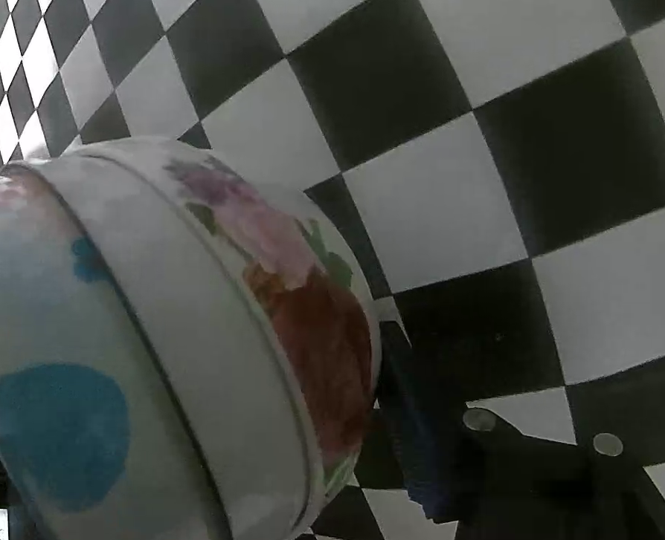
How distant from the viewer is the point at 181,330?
0.066 metres

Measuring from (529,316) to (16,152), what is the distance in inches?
11.50

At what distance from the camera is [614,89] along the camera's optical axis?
8.0 centimetres

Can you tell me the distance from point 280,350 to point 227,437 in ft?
0.061

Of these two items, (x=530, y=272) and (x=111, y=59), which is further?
(x=111, y=59)

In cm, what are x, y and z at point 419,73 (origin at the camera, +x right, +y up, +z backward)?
(2.2, 4.6, -10.1)

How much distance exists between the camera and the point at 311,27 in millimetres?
110

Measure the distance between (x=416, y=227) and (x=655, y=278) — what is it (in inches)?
2.50

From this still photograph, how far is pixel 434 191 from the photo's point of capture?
11.1 centimetres

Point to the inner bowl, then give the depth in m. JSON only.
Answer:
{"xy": [47, 376], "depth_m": 0.052}

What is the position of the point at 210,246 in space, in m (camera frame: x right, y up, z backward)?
(-0.020, 0.004, -0.075)

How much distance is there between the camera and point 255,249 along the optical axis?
0.082 metres

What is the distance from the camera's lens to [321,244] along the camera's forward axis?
0.100m

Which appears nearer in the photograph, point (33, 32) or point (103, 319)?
point (103, 319)

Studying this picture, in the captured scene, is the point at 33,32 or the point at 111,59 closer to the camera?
the point at 111,59

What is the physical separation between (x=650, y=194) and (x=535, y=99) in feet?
0.113

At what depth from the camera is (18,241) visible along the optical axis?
0.057 meters

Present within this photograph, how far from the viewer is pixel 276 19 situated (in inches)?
4.50

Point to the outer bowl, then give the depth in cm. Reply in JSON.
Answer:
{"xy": [301, 302], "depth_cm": 8.7}
